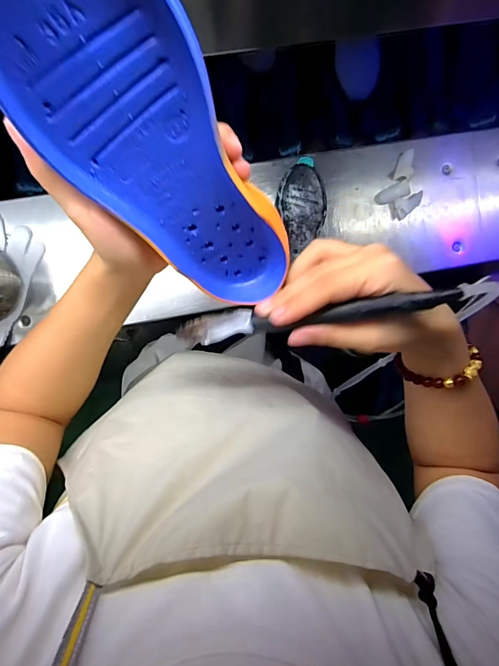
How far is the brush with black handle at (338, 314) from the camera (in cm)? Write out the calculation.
Endpoints: (177, 334), (461, 290)
Actual span ≈ 18.2 cm
Apparent span = √((461 - 177)² + (334 - 290)²) = 287 px
Focal length ≈ 380 px
Distance from the camera = focal length × actual span / apparent span = 380 × 18.2 / 287 = 24.1 cm
